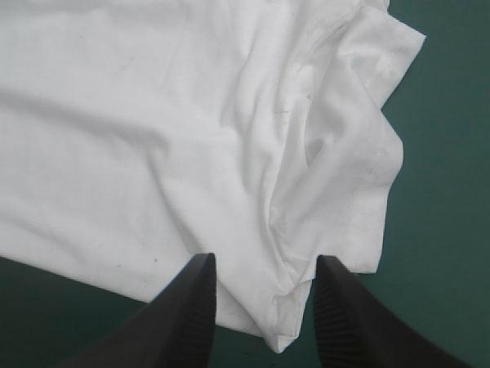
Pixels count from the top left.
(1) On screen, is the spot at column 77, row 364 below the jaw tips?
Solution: yes
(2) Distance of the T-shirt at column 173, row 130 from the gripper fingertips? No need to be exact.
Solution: 0.21 m
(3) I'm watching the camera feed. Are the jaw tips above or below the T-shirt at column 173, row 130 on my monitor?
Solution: below
